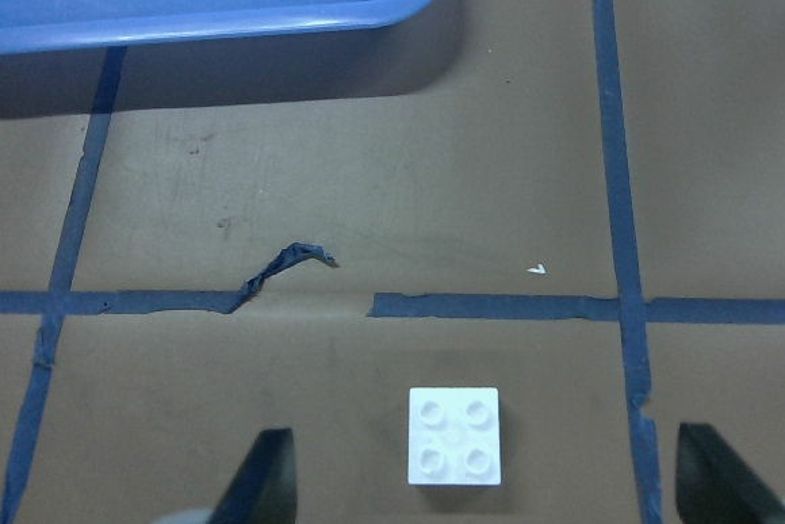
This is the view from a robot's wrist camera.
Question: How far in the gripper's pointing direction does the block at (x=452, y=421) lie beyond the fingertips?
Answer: The block at (x=452, y=421): 2.2 in.

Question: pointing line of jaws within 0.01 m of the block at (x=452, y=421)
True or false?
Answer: false

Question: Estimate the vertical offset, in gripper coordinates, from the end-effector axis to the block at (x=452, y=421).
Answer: Move 0.8 in down.

